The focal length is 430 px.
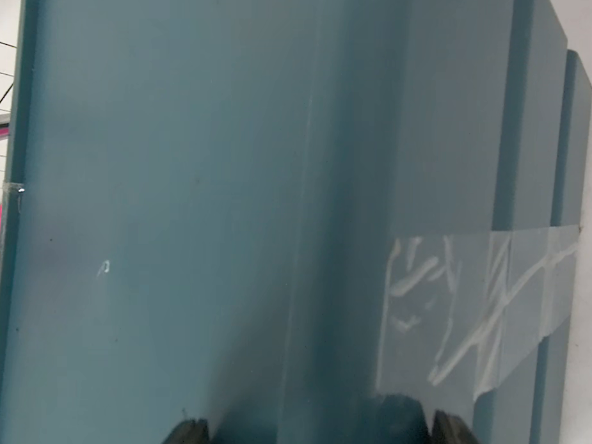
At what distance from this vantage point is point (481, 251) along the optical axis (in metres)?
0.112

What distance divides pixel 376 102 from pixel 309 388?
47mm

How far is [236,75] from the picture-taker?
0.103m

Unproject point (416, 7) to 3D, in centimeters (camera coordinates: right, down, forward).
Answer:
(2.2, -3.7, 7.5)

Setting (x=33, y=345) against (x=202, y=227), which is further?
(x=33, y=345)

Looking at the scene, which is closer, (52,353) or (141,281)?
(141,281)

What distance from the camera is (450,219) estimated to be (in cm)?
9.5

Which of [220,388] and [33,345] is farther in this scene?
[33,345]

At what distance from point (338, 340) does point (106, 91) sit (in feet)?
0.388

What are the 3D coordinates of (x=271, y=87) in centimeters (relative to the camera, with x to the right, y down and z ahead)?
(-0.5, -2.8, 9.5)

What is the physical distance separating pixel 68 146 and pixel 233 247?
100 millimetres

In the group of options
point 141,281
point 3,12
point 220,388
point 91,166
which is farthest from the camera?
point 3,12

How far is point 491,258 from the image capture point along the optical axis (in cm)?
11.9

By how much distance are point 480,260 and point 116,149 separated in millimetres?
114

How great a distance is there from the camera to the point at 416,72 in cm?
7.8

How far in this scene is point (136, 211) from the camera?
131 mm

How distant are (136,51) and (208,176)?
2.17 inches

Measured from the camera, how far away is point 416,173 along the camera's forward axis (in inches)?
3.17

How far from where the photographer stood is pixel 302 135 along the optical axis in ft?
0.291

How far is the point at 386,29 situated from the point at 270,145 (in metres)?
0.034

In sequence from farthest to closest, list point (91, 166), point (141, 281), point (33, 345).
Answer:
point (33, 345) → point (91, 166) → point (141, 281)

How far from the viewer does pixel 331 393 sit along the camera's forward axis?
73 mm

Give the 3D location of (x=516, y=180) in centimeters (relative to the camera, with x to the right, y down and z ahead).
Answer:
(6.9, -1.2, 12.9)
